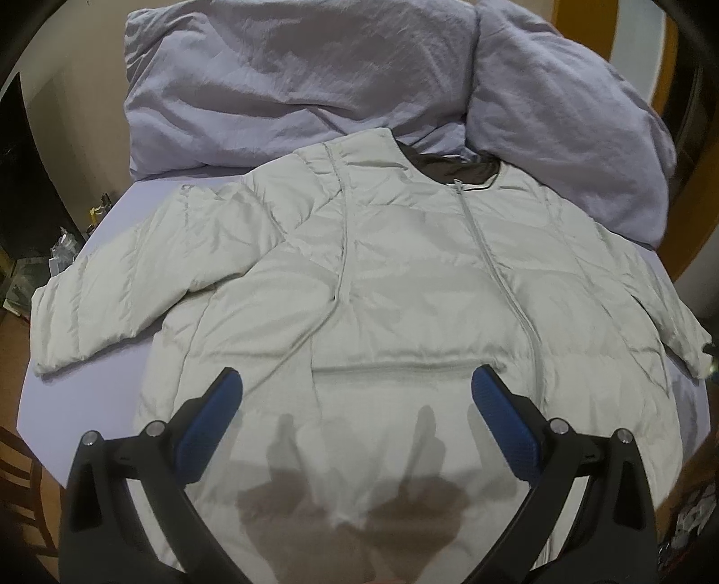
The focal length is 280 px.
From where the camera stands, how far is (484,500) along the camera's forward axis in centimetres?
10.9

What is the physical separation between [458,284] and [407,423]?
0.403ft

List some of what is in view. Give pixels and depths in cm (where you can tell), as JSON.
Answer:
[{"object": "pale grey quilted puffer jacket", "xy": [381, 278], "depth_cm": 22.1}, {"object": "lilac bed sheet", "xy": [112, 225]}]

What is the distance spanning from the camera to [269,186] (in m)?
0.301

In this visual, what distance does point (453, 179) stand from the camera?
0.358 m

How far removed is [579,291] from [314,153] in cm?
36.5

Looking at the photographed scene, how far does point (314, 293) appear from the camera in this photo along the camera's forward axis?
8.12 inches

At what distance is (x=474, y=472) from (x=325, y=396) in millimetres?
96

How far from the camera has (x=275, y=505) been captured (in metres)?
0.115

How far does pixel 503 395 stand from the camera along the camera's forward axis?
0.083m

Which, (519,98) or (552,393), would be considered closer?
(552,393)

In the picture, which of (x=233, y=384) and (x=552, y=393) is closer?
(x=233, y=384)

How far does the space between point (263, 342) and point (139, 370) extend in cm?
14.6

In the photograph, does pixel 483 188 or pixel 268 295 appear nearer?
pixel 268 295

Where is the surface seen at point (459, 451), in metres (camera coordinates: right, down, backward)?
(0.054, 0.084, -0.124)

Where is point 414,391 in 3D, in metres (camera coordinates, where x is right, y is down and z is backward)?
(0.032, 0.055, -0.149)

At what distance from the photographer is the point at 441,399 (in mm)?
144

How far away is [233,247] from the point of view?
0.229 metres
